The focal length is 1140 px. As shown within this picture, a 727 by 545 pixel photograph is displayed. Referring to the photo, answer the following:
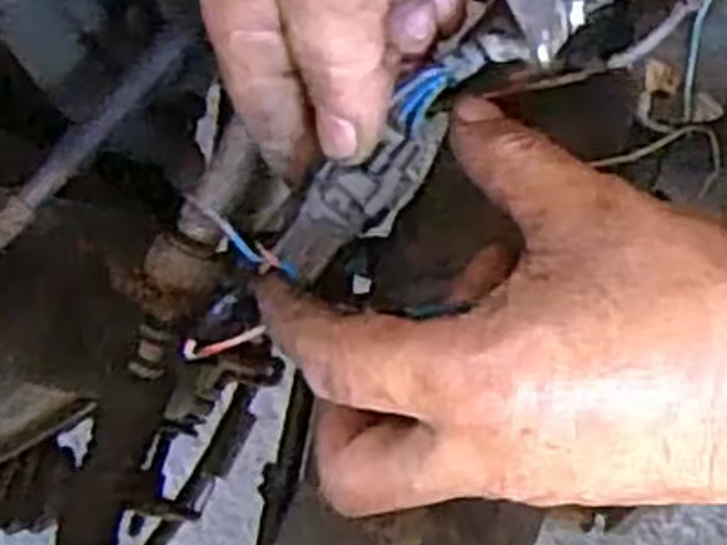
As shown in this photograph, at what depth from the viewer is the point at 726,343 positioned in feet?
0.89

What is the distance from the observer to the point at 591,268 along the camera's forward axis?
0.928 feet

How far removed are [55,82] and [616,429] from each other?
0.825 feet

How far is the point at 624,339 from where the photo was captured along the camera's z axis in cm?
27.2

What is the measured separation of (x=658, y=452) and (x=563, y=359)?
0.113ft

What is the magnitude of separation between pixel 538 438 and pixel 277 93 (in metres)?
0.12

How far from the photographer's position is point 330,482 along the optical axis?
31.9 centimetres

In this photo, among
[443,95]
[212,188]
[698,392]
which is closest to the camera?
[698,392]

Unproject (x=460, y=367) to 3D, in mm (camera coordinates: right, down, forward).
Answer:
(24, 23, 280)

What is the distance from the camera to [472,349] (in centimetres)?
28.1

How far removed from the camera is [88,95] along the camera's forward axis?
43.4 centimetres

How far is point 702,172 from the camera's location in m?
0.44

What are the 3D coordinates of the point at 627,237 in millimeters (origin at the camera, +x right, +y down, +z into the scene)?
(67, -9, 285)

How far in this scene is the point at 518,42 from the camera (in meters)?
0.34

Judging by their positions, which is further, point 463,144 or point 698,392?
point 463,144

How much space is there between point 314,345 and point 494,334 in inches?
1.98

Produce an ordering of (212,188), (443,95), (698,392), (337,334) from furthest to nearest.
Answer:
(212,188)
(443,95)
(337,334)
(698,392)

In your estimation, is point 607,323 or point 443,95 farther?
point 443,95

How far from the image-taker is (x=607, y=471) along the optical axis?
285 millimetres

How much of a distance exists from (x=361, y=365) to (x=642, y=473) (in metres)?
0.08

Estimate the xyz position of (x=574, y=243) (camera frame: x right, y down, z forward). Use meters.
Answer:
(0.054, -0.007, 0.290)

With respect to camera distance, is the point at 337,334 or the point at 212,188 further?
the point at 212,188

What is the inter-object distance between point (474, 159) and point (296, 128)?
0.176ft
